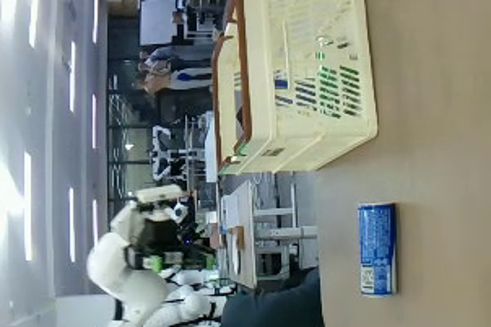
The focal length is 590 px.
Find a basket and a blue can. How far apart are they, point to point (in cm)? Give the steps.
Basket: at (295, 101), depth ~ 84.8 cm
Blue can: at (378, 218), depth ~ 81.1 cm
Difference across the image ~ 20.5 cm
Depth difference = 84.8 - 81.1 = 3.7 cm
Straight-line distance = sqrt(difference across the image**2 + depth difference**2) = sqrt(20.5**2 + 3.7**2) = 20.8 cm
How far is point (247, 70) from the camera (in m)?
0.834
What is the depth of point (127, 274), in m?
1.124
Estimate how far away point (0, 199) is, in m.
3.831
